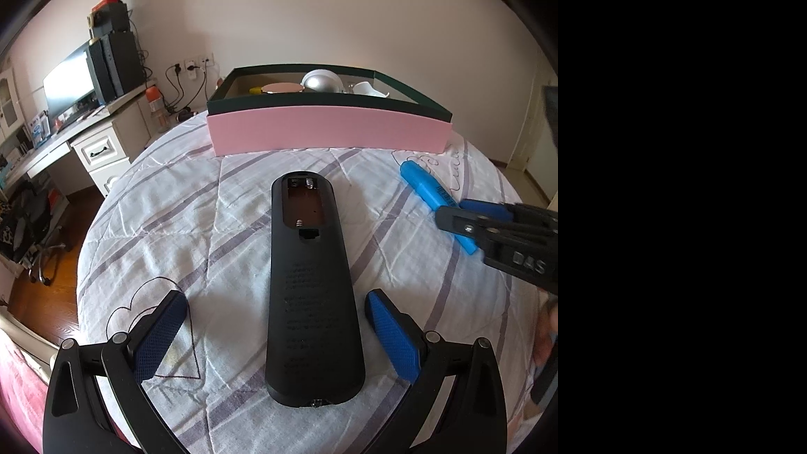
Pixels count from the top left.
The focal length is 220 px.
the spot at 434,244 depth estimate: 12.2 cm
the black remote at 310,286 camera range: 9.8 cm
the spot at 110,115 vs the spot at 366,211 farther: the spot at 110,115
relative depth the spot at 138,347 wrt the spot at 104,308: -4.3 cm
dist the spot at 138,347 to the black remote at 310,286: 8.0 cm
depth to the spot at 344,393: 6.4 cm
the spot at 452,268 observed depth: 10.8 cm
